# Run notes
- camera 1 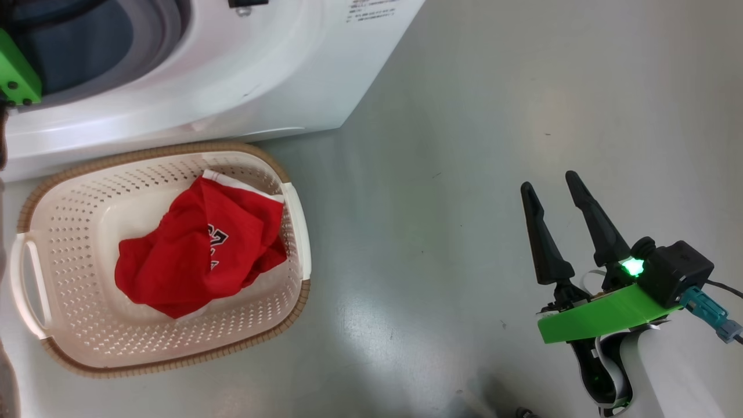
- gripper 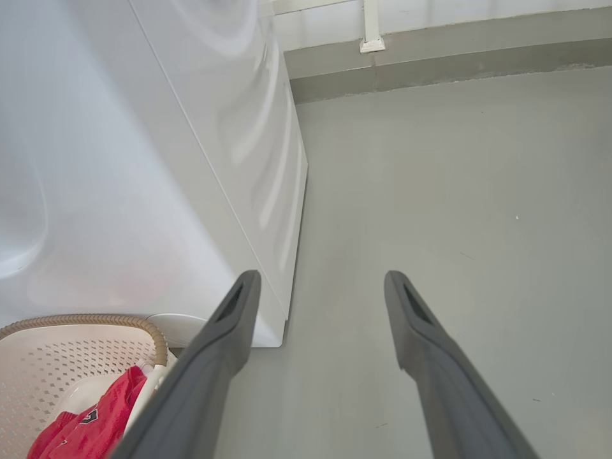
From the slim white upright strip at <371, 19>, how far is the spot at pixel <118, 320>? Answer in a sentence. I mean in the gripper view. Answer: The spot at pixel <118, 320> lies at a distance from the slim white upright strip at <371, 19> of about 0.929 m.
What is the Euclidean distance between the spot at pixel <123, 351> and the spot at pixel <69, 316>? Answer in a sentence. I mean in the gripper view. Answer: The distance from the spot at pixel <123, 351> to the spot at pixel <69, 316> is 0.080 m.
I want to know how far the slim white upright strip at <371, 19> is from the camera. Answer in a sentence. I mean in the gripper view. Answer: The distance from the camera to the slim white upright strip at <371, 19> is 0.842 m.
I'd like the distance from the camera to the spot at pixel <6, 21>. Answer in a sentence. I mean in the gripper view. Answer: Measured from the camera, the spot at pixel <6, 21> is 0.140 m away.
